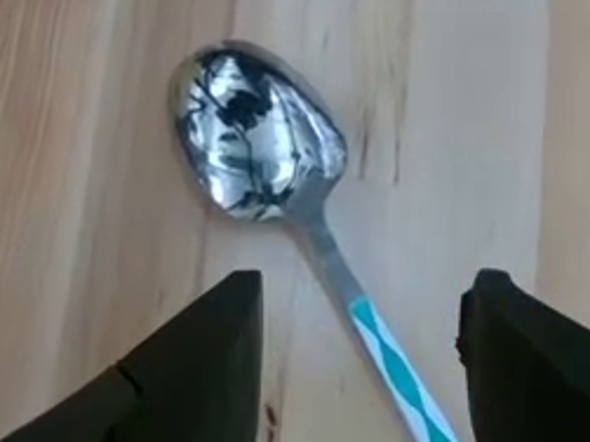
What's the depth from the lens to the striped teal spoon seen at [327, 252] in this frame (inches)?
8.3 in
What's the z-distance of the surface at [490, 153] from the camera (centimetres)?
22.7 cm
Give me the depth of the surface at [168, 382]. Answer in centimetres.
7.3 cm
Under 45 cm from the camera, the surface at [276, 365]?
yes
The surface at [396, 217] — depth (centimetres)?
22.0 cm
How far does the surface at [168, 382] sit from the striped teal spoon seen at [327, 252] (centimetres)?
13.9 cm
